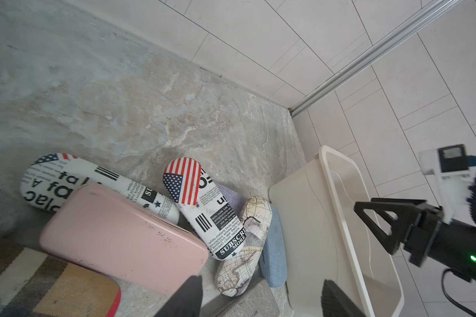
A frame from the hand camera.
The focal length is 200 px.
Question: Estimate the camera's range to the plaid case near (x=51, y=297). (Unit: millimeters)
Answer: 164 mm

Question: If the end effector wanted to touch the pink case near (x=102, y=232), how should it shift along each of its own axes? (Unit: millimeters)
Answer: 166 mm left, 57 mm down, 91 mm forward

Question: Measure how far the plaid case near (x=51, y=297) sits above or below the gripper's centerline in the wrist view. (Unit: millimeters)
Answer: 75 mm down

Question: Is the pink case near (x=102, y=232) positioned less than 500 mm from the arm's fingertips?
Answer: yes

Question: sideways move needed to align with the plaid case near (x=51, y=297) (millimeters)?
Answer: 178 mm left

